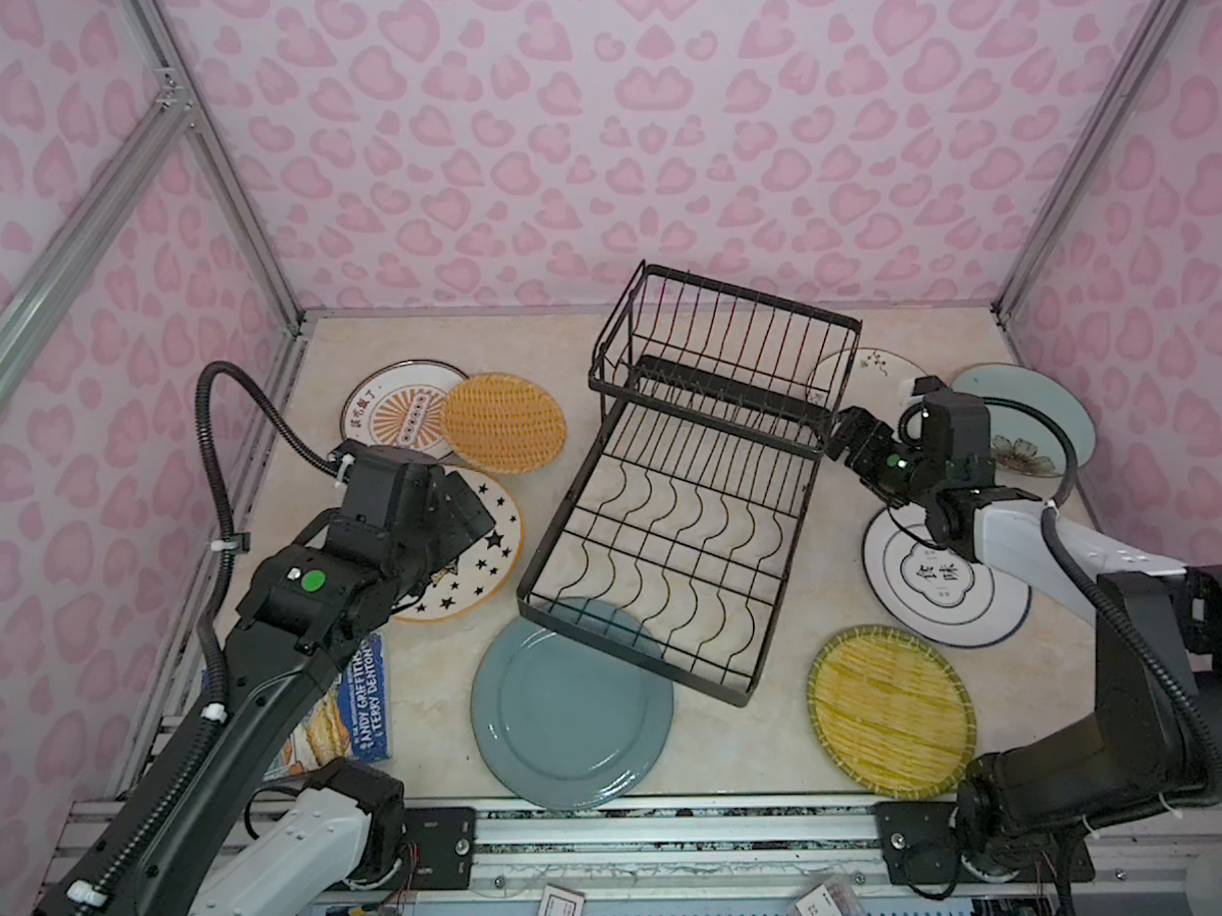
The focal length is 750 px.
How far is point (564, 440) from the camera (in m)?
1.065
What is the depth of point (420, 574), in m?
0.632
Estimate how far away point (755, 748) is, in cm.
81.0
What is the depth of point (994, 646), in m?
0.854
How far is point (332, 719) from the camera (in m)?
0.806
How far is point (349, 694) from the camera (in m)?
0.822
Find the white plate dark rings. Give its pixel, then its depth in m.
(945, 596), 0.914 m
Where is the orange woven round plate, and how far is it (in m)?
(500, 423), 1.065 m
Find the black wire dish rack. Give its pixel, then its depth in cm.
(673, 551), 93.3 cm
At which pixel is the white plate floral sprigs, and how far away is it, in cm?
(876, 381), 88.9 cm
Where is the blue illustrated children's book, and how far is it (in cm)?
(346, 719), 80.7 cm
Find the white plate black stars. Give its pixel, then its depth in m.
(489, 566), 0.935 m
